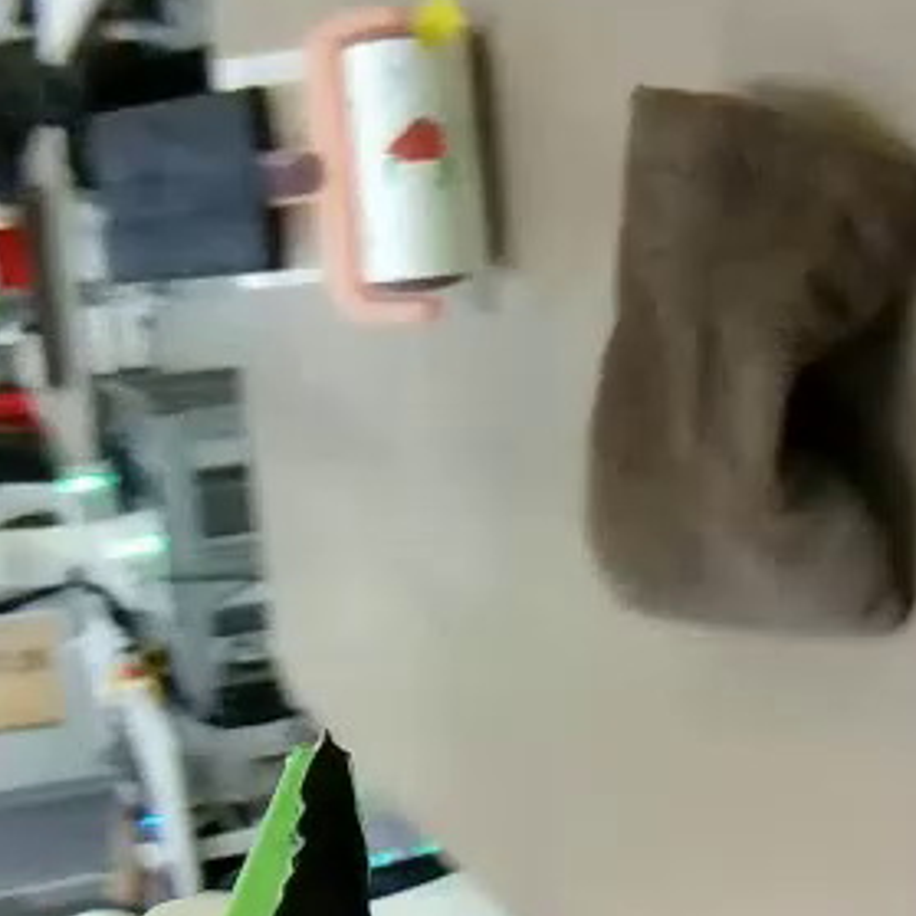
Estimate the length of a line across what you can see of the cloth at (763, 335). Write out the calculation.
Actual span ≈ 16.3 cm
Edges: (744, 627), (780, 90)
Span in the image = √((780 - 744)² + (627 - 90)²) = 538 px
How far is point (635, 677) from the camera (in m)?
0.450
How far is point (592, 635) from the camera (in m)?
0.477
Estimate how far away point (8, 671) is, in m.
2.951
